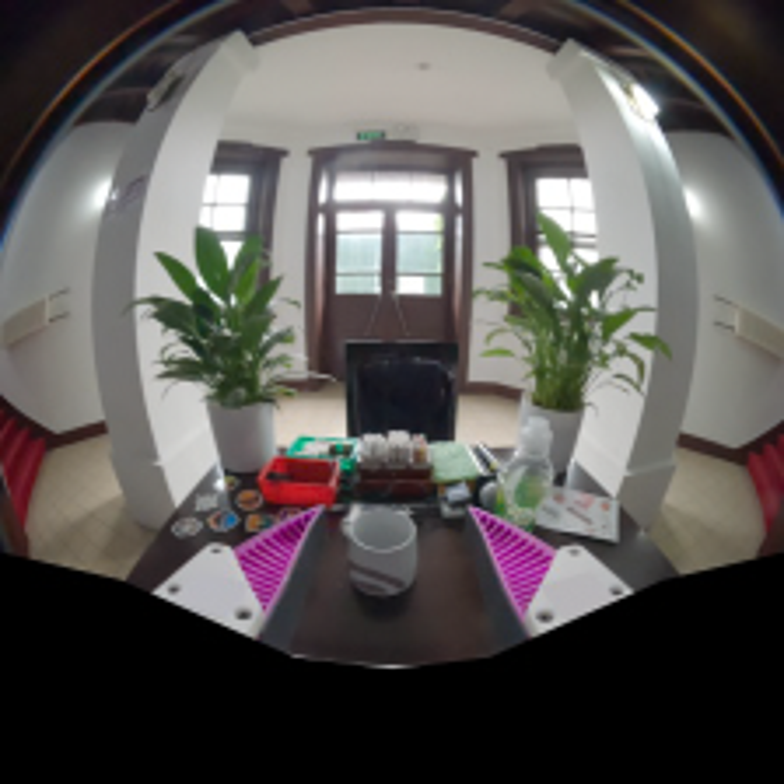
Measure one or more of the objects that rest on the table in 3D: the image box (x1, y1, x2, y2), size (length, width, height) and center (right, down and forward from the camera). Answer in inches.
- gray ceramic mug: [343, 508, 416, 595], [3.5, 3.3, 3.6], [-0.6, 8.4, 14.1] in

